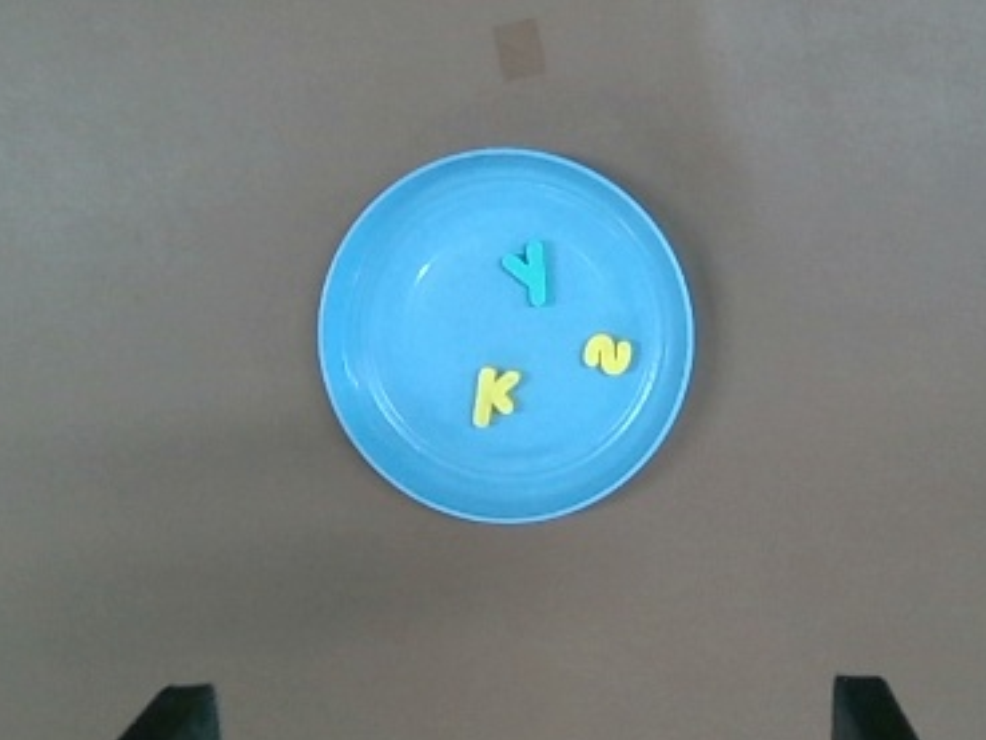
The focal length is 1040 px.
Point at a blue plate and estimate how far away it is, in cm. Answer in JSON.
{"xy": [501, 263], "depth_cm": 55.8}
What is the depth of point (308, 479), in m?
0.580
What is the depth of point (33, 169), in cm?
57.0
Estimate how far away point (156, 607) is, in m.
0.591
